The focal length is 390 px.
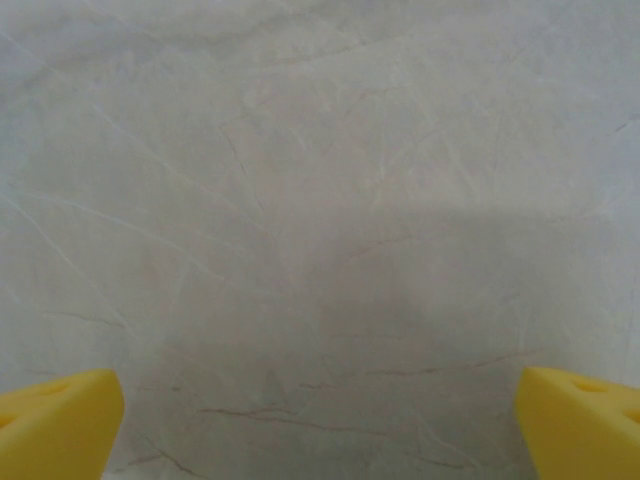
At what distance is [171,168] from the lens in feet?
0.369

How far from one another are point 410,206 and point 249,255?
0.149 feet

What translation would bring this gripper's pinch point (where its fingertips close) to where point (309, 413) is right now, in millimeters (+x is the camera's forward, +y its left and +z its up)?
(9, 2, -10)

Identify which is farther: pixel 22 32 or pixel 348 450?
pixel 22 32

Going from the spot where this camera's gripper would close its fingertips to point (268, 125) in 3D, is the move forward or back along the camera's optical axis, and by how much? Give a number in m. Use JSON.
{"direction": "forward", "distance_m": 0.018}

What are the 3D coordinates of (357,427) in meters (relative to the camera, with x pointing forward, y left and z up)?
(0.101, -0.011, -0.048)

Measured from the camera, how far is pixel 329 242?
106 millimetres

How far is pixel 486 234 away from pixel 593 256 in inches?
1.06

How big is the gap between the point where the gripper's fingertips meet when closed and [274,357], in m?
0.017

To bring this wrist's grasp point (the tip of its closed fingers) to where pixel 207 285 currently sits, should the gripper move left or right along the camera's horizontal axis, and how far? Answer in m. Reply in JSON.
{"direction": "left", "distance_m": 0.030}

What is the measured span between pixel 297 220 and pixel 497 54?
7.1 centimetres

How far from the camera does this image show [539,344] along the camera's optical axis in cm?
9.8

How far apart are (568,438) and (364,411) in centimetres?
4.5

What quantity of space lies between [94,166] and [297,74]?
0.214ft

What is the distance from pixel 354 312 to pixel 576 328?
56 mm

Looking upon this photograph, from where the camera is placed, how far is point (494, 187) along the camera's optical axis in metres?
0.103

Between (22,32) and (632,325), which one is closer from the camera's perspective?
(632,325)

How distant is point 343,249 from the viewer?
0.346 ft

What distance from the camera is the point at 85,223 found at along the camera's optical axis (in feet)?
0.372

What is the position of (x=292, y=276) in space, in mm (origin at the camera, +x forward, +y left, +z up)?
(106, 6, -9)

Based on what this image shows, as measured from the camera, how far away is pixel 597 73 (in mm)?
104

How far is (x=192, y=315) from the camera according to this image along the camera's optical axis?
10.8 centimetres

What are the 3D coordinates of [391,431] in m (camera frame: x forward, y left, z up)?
(0.100, -0.020, -0.049)

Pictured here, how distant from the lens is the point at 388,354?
10.2 cm

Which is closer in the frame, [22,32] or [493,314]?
[493,314]
